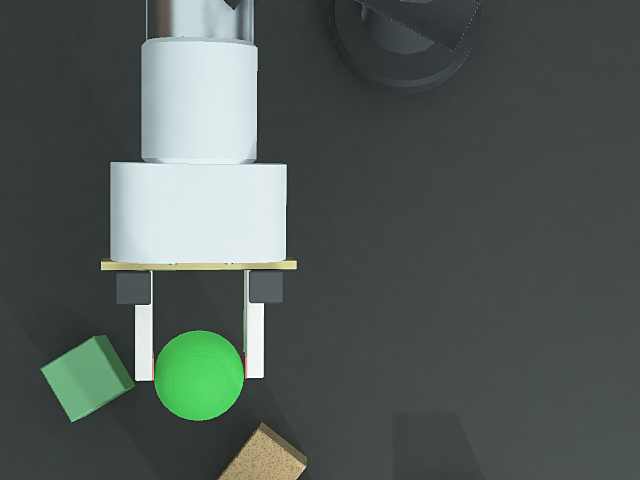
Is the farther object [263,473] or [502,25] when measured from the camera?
[502,25]

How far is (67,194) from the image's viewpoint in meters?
0.820

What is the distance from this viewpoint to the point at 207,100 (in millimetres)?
636

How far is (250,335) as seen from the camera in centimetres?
67.6

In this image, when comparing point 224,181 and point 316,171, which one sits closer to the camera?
point 224,181

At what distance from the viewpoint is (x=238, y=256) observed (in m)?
0.658

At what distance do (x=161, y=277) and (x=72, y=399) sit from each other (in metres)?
0.113

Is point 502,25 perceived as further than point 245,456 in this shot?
Yes

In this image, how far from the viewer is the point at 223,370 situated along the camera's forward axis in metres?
0.664

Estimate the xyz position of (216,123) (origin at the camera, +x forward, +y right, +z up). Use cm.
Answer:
(63.9, -6.1, 6.9)

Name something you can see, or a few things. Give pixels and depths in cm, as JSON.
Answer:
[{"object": "ball", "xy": [198, 375], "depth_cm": 65.7}]

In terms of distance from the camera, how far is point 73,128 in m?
0.824

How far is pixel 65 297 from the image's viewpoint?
32.08 inches

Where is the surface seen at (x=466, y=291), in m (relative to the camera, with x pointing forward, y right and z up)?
(0.815, 0.111, -0.039)

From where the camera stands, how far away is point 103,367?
2.517 feet

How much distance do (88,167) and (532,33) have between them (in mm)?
354

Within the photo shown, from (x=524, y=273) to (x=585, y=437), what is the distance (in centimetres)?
13.0

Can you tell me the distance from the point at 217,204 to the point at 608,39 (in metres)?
0.358
